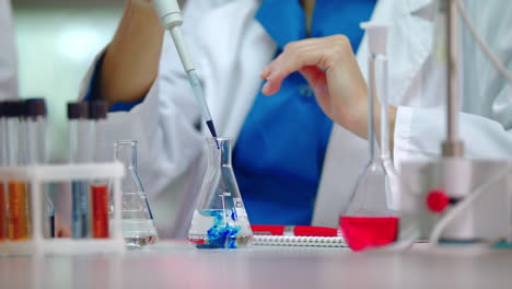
Can you estimate how long the blue pipette shaft at (193, 77) is, in centimetres?
Answer: around 13.2 cm
Not the length, the width: how wide is the blue pipette shaft at (193, 77), in centimetres?
Answer: around 1.1 cm
What length does the laboratory glassware at (379, 170) have, in centimetres?
Answer: around 20.5 cm
check: width of the glass test tube at (38, 150) < 3 cm?
Answer: yes
how far away is the blue pipette shaft at (193, 77) from the camera in this shot
I need it in centimetres.
Answer: around 115.2 cm
What's the end-to-end length of the glass test tube at (38, 150), in centimetres?
Answer: around 13.1 cm
